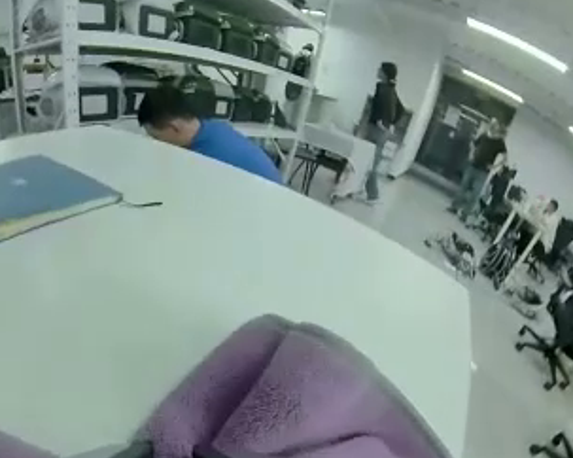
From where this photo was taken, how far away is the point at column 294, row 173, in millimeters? About 3284 mm.
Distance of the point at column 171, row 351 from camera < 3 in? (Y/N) N.
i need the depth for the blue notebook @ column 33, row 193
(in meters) About 0.221 m.
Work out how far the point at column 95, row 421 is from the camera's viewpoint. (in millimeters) About 88 mm.
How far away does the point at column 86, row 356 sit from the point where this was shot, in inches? About 4.5 in.
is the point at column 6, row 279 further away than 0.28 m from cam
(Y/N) N.
